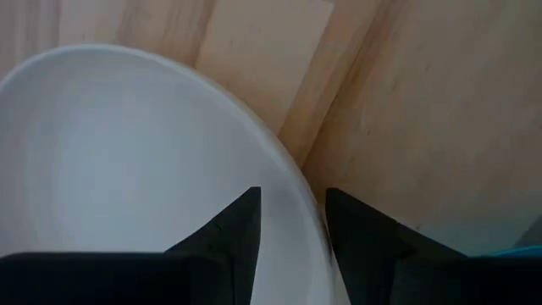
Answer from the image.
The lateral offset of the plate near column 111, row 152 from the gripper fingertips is 9 centimeters left.
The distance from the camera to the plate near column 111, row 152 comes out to 13 centimeters.
